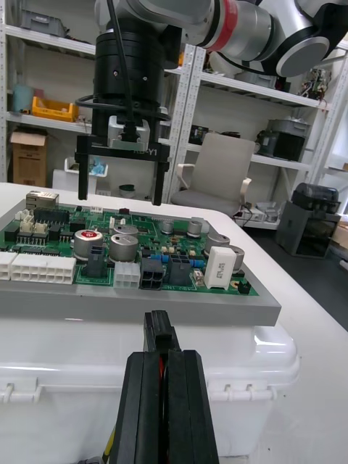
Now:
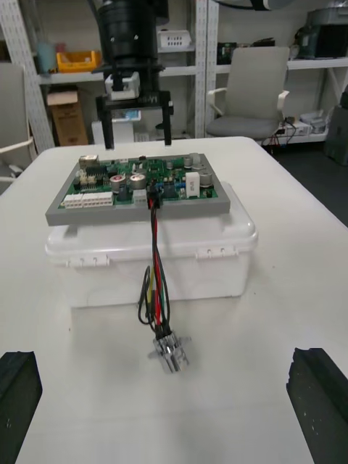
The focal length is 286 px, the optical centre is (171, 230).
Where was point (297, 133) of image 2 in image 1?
[253, 218]
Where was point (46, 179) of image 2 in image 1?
out of view
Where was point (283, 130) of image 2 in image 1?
[240, 213]
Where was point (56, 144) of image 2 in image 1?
[8, 181]
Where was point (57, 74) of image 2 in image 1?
[29, 115]
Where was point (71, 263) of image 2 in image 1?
out of view
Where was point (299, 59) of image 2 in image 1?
[259, 155]
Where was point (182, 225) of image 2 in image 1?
[191, 337]
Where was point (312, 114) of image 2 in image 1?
[267, 204]
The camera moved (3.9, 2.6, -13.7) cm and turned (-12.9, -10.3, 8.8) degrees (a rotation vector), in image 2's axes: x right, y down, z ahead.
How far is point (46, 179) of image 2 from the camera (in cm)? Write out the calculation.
In image 1: out of view, so can't triangulate
Depth by eye ≈ 77.8 cm
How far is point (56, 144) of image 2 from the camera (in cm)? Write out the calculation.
In image 1: (8, 181)
Lens distortion: small
With the camera's turn undone = (8, 181) rotated by (12.9, 10.3, -8.8) degrees = (54, 140)
Parallax in y = 140 − 144 = -4 px, too small to triangulate
Depth by eye ≈ 268.9 cm
